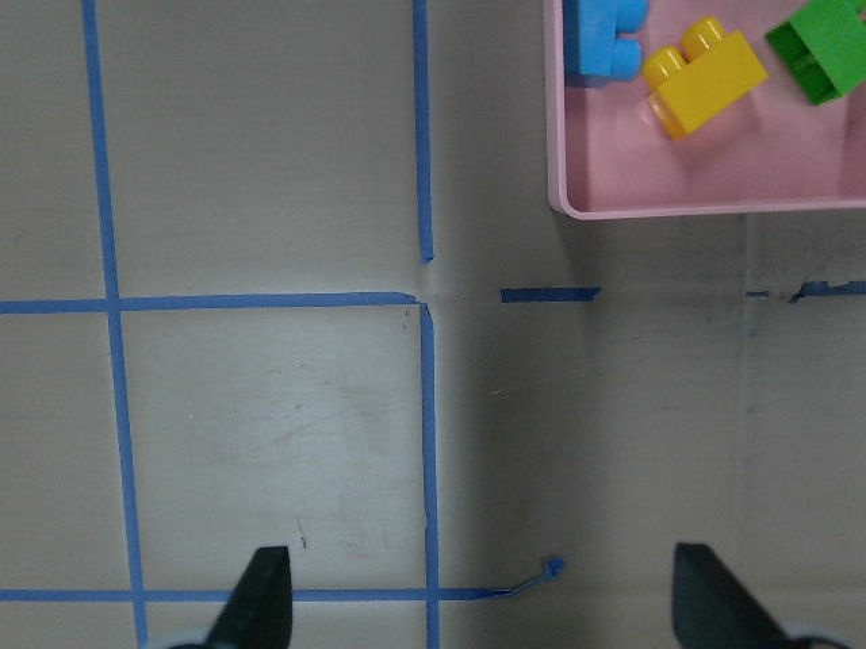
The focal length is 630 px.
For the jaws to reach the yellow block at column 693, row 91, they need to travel 15.5 cm right, 18.3 cm up and 27.7 cm forward.
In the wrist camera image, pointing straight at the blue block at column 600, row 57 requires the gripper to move up.
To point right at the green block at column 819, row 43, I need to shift 23.4 cm right and 21.3 cm up.
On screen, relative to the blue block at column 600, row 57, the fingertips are lower.
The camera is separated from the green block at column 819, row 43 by 40.6 cm.
